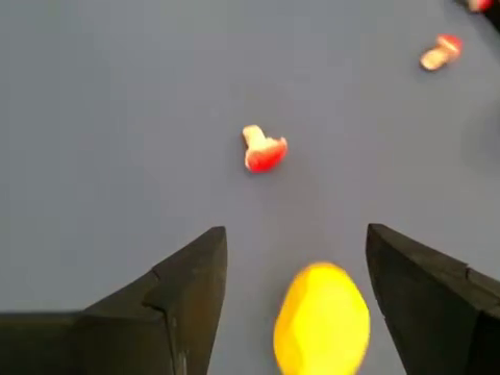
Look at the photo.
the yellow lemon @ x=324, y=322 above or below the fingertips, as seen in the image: below
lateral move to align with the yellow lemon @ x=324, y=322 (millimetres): 23 right
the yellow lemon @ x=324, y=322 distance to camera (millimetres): 177
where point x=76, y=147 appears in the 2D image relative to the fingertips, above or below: above
